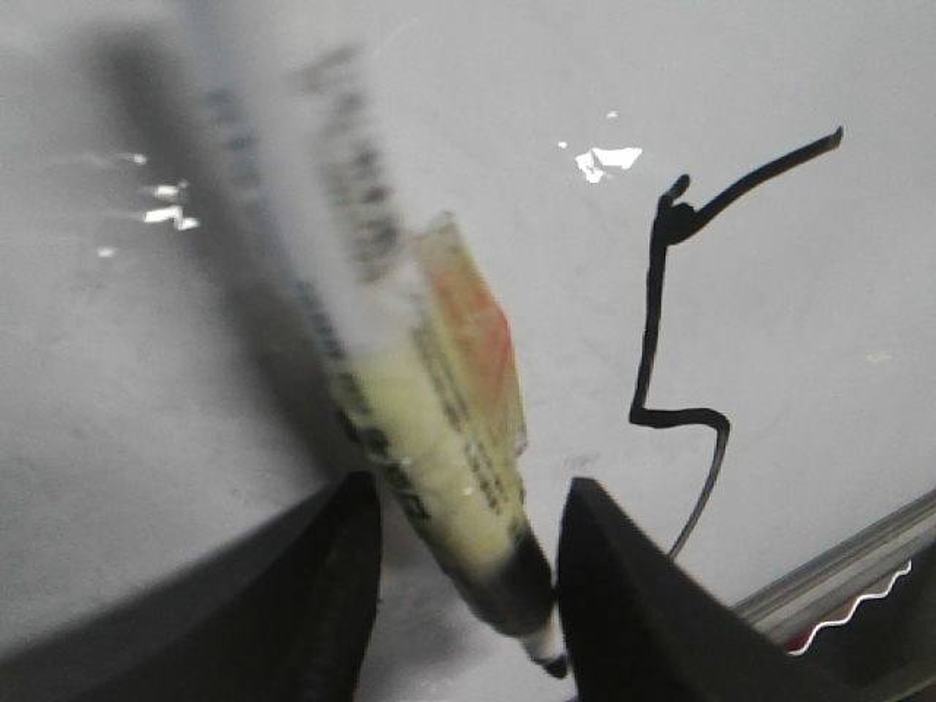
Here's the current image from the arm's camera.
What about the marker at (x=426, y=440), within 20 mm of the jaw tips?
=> No
